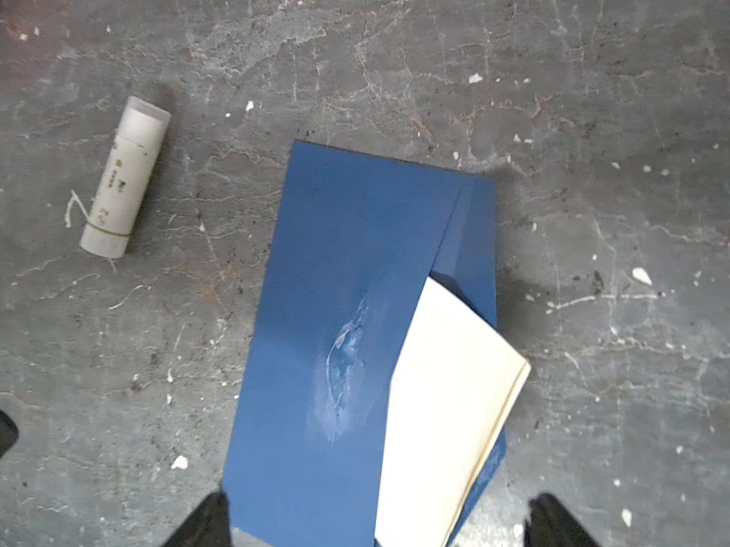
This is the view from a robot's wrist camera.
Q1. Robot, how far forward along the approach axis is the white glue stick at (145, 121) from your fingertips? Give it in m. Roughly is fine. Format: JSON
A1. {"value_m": 0.22}

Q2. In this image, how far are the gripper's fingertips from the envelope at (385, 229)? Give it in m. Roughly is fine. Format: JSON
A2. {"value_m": 0.17}

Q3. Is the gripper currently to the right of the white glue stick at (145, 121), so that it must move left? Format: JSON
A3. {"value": true}

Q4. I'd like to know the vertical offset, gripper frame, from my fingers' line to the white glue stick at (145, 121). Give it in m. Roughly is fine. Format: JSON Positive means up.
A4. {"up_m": 0.03}

